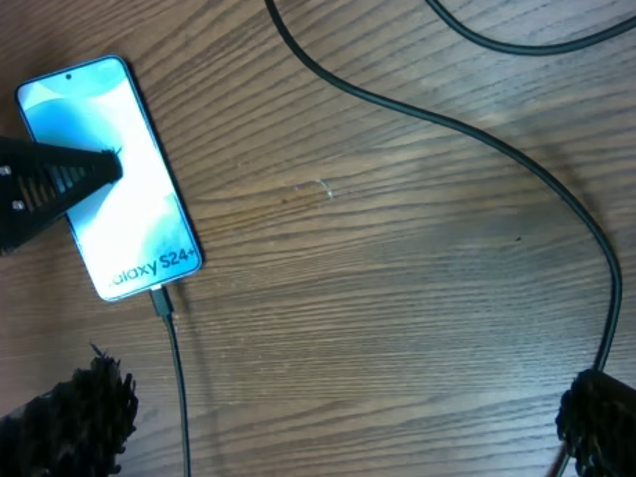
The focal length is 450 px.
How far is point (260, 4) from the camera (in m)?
0.267
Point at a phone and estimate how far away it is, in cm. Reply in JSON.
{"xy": [80, 105], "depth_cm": 31.3}
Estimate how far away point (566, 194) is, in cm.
23.1
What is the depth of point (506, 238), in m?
0.250
